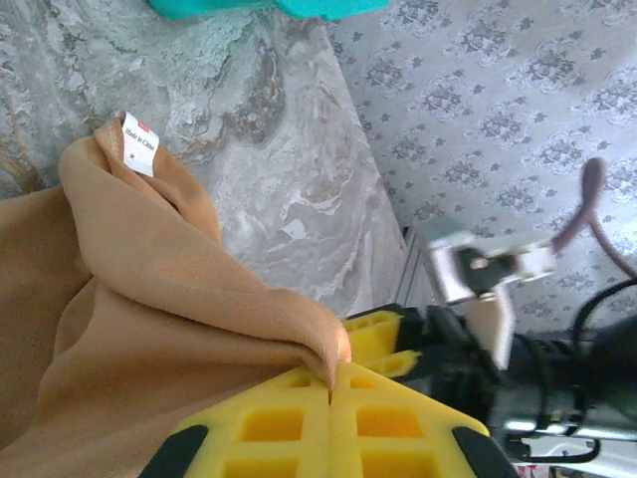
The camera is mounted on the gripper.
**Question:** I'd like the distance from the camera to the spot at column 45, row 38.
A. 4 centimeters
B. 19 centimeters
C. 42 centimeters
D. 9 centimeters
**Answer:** B.

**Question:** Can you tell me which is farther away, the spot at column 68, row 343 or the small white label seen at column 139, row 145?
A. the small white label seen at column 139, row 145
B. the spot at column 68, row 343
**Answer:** A.

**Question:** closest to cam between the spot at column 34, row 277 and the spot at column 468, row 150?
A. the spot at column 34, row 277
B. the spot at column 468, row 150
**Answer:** A.

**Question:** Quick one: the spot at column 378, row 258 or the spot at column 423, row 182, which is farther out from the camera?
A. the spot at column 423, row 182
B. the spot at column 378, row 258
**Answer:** A.

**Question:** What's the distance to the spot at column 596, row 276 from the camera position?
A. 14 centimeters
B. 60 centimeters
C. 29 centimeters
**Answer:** B.

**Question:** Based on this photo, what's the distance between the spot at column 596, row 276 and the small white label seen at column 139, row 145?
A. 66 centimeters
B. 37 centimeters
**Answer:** A.

